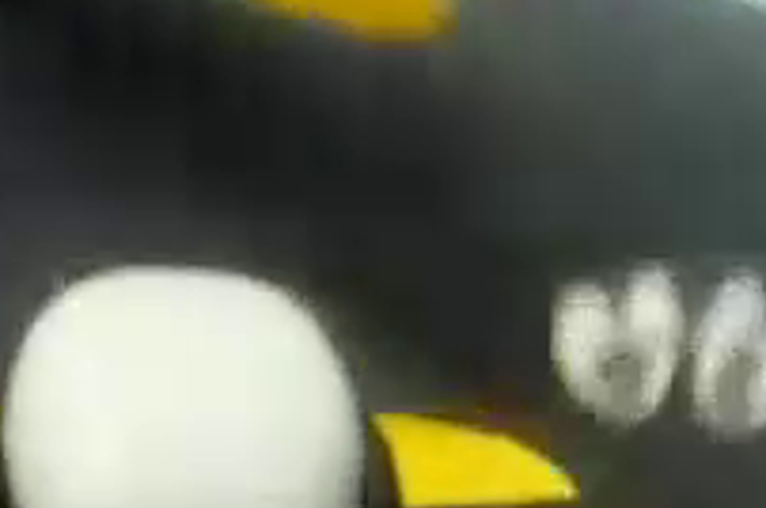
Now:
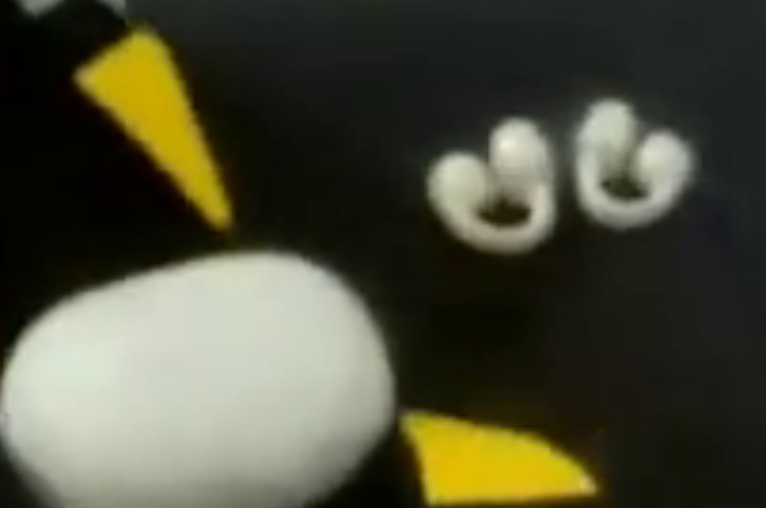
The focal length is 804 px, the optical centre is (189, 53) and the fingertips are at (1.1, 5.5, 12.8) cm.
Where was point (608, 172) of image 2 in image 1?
[722, 369]
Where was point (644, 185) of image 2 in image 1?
[748, 392]
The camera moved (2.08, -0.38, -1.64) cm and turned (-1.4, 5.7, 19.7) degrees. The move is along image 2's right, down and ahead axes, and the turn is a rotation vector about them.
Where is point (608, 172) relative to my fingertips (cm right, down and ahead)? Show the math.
Same point in image 1: (722, 369)
Lens distortion: too large to triangulate
Depth by eye ≈ 16.0 cm
Right of the camera ≈ 9.3 cm
Down from the camera ≈ 2.7 cm
Offset = (right, down, depth) - fingertips = (9.3, 2.7, 16.0) - (1.1, 5.5, 12.8) = (8.2, -2.8, 3.2) cm
Between the fingers? no
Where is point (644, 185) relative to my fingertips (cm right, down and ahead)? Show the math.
Same point in image 1: (748, 392)
Lens distortion: too large to triangulate
Depth by eye ≈ 15.8 cm
Right of the camera ≈ 10.2 cm
Down from the camera ≈ 3.0 cm
Offset = (right, down, depth) - fingertips = (10.2, 3.0, 15.8) - (1.1, 5.5, 12.8) = (9.1, -2.5, 3.0) cm
Between the fingers? no
